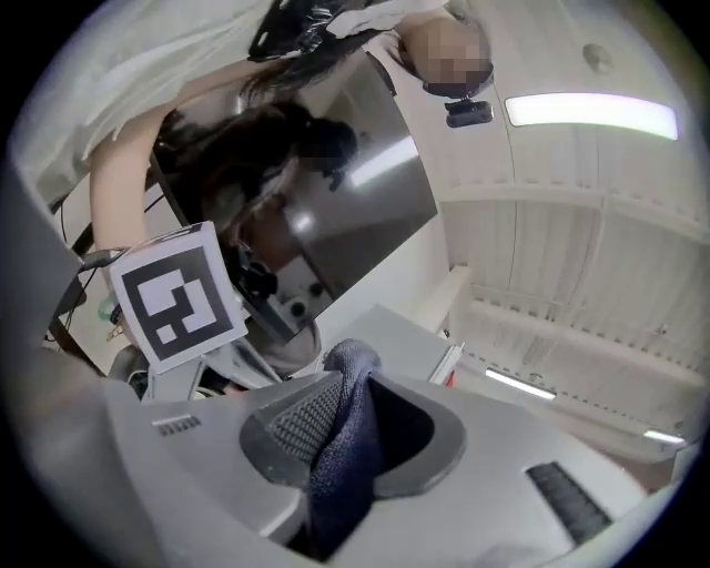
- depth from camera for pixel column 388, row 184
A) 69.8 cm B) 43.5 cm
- B
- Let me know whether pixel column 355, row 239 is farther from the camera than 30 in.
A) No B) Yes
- A
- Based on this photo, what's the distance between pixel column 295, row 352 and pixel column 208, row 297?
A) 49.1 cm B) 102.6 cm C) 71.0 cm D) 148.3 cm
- A
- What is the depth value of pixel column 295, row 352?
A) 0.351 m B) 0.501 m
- B
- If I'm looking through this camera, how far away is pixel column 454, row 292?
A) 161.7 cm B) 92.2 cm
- A
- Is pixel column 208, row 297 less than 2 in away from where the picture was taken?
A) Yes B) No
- B
